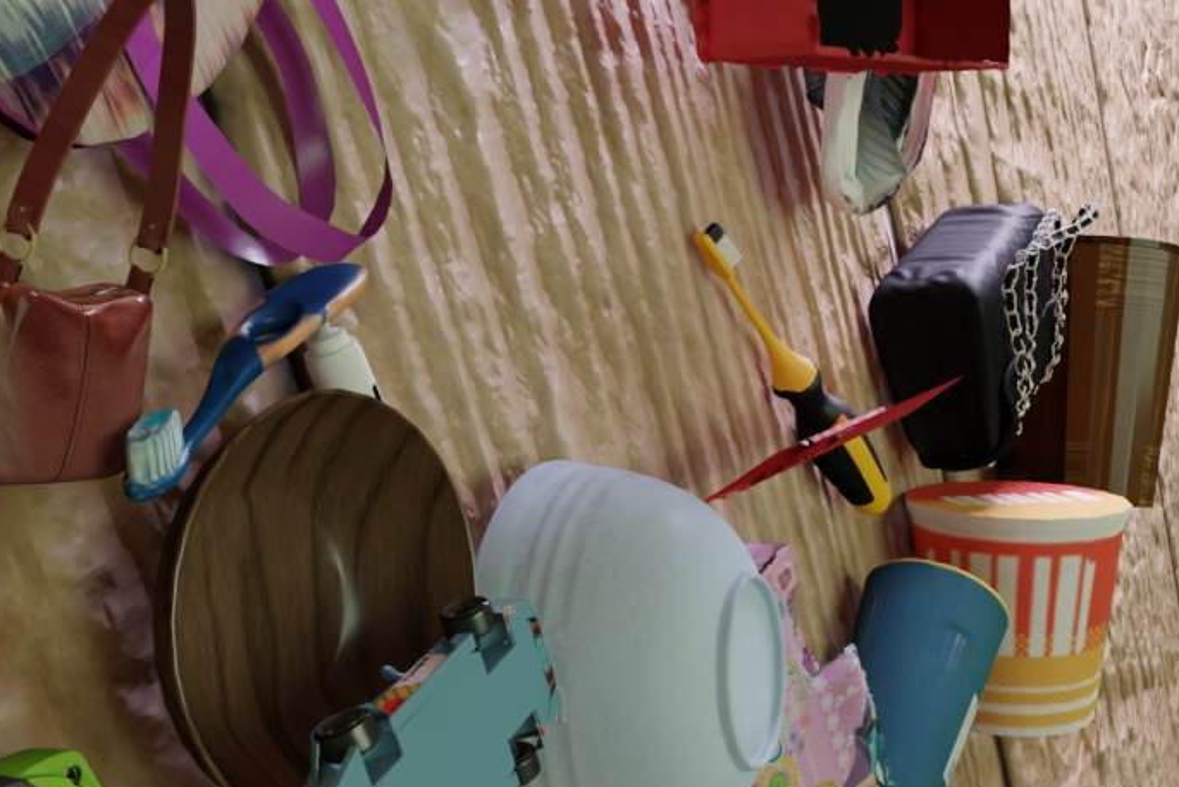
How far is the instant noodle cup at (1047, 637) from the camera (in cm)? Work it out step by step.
Edges: (1018, 481), (1018, 736)
Physical span across the view: about 14.3 cm
Apparent span = 736 - 481 = 255 px
Focal length: about 1580 px
Depth = focal length * physical span / apparent span = 1580 * 14.3 / 255 = 88.6 cm
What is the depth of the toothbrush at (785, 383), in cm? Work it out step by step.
Edges: (699, 229), (883, 512)
Physical span across the view: about 16.0 cm
Apparent span = sqrt((883 - 699)^2 + (512 - 229)^2) = 338 px
Depth = focal length * physical span / apparent span = 1580 * 16.0 / 338 = 74.8 cm
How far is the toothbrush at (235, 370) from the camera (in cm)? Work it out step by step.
Edges: (343, 261), (125, 492)
Physical span across the view: about 8.5 cm
Apparent span = sqrt((343 - 125)^2 + (492 - 261)^2) = 318 px
Depth = focal length * physical span / apparent span = 1580 * 8.5 / 318 = 42.2 cm
